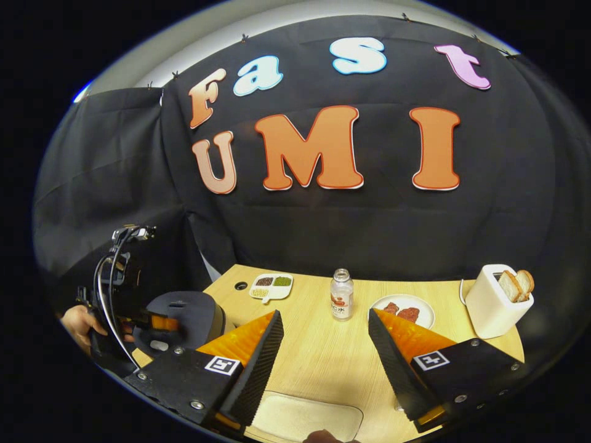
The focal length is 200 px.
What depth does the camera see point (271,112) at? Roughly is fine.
around 61 cm

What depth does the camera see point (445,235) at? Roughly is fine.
around 54 cm

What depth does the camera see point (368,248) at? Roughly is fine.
around 67 cm

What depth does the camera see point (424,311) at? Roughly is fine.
around 44 cm

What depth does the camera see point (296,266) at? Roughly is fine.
around 84 cm

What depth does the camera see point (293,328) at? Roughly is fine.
around 51 cm

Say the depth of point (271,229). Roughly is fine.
around 81 cm

